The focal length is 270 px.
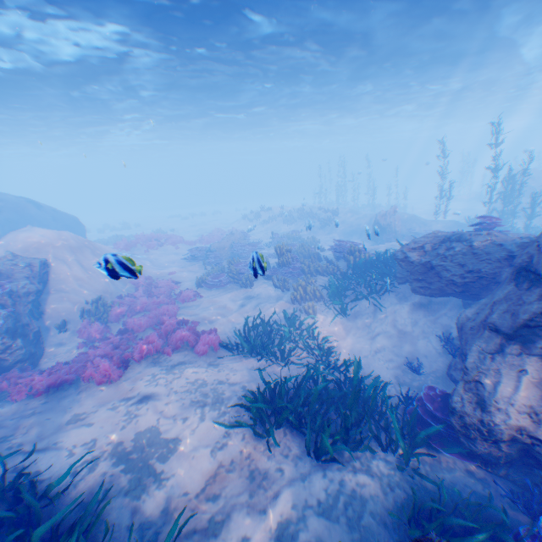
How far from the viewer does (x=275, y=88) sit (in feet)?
74.8

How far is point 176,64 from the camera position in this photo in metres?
16.9

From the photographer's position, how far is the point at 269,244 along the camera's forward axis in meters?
23.0

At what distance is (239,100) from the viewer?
83.5 feet

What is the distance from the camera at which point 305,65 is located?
18484 mm

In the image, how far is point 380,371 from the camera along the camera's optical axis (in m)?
8.64

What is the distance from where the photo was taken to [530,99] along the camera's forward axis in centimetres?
3466

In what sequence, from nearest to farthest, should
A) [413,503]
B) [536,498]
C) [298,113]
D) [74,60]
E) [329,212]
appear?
[413,503] → [536,498] → [74,60] → [329,212] → [298,113]

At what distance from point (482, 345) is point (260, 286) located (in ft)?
34.5

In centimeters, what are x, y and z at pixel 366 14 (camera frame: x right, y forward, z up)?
(456, 1298, 1227)

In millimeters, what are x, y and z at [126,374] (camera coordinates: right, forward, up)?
(-4275, 8023, -3071)

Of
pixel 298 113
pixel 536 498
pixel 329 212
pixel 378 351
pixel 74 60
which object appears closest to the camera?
pixel 536 498

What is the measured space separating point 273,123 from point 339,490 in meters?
40.7

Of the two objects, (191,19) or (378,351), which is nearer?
(378,351)

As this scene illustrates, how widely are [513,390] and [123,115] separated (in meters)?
35.1

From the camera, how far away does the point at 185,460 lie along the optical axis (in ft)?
18.2

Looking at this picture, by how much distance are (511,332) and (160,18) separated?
1717 centimetres

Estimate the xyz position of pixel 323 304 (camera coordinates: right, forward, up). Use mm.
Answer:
(2285, 11891, -1468)

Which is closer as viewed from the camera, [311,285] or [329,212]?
[311,285]

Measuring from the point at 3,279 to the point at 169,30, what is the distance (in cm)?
1352

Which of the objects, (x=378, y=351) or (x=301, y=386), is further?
(x=378, y=351)

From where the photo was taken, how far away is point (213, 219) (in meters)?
42.3

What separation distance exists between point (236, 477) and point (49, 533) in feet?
9.62
